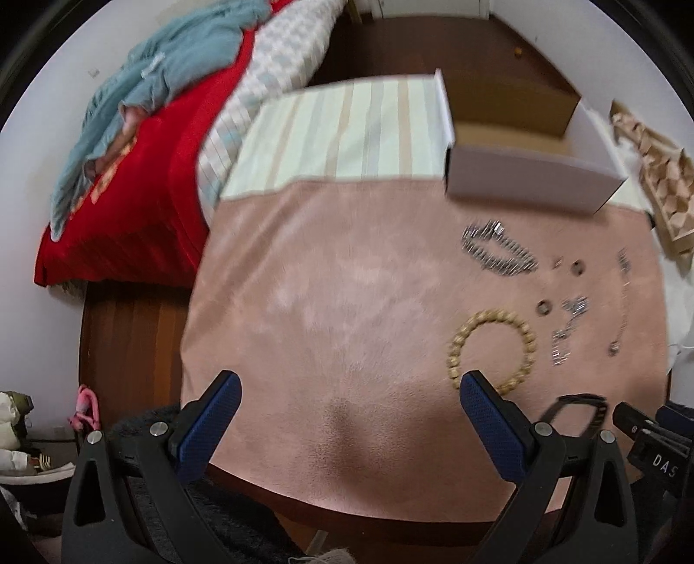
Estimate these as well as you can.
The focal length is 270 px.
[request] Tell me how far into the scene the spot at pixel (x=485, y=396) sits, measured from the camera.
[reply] 8.6 cm
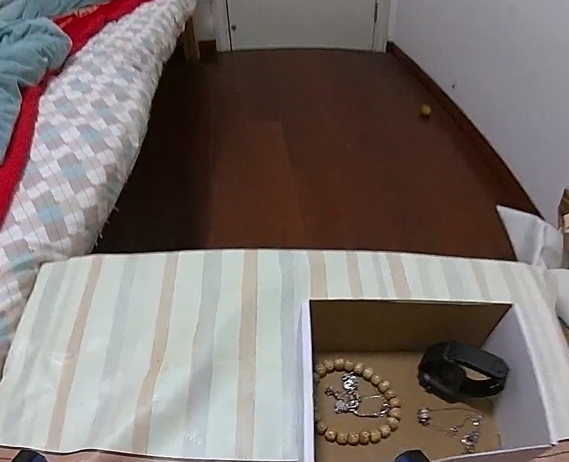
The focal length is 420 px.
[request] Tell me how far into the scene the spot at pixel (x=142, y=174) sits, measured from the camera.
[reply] 128.9 cm
